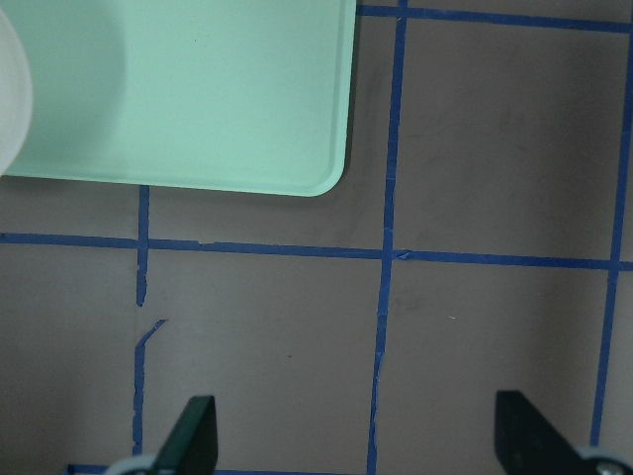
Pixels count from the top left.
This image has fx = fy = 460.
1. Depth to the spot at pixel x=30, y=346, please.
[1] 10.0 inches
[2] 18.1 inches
2
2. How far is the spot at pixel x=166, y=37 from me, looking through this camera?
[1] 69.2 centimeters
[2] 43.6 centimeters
2
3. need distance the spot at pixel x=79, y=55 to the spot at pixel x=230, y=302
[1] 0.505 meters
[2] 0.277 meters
2
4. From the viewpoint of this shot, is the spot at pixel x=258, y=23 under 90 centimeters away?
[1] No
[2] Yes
2
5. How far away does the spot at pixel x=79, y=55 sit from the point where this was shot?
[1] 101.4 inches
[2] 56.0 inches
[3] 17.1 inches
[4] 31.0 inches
3
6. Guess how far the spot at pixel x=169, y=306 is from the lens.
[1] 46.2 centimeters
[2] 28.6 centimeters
1
